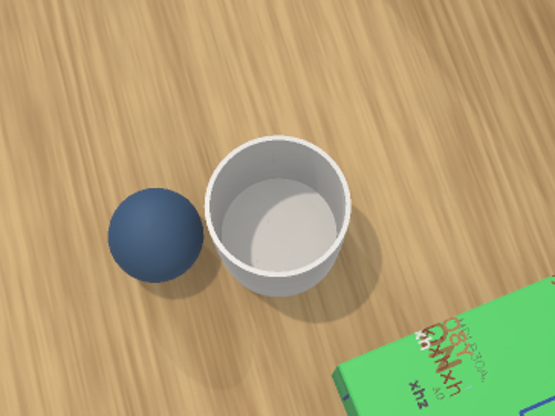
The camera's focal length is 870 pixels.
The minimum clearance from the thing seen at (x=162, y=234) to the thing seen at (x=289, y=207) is 4 mm.
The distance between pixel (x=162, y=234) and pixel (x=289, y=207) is 69 mm.
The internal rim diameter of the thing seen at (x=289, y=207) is 57 mm.
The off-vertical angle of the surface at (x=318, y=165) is 1°.
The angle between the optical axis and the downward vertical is 15°.
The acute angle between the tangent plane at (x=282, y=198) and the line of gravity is 90°.
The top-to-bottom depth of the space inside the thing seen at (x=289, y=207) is 53 mm.
